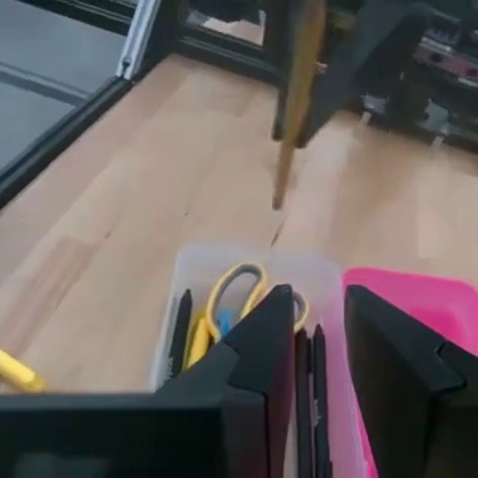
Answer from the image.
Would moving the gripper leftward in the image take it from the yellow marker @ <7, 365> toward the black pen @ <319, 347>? no
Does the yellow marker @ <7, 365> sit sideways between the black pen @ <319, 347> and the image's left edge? yes
